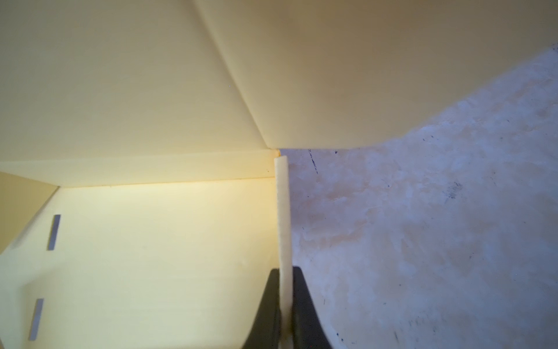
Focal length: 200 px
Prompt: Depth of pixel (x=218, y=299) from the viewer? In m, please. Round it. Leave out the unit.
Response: 0.11

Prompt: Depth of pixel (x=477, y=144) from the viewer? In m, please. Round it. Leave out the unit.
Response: 0.24

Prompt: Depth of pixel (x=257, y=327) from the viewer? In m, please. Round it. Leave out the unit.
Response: 0.06

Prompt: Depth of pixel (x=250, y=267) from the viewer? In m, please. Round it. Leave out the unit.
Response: 0.11

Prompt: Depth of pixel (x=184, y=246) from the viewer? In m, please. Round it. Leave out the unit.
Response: 0.12

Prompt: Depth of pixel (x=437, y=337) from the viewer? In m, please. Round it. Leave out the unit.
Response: 0.17

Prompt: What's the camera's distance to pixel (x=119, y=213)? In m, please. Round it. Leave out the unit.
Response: 0.13

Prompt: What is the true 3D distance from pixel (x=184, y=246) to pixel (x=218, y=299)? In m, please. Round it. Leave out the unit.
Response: 0.04

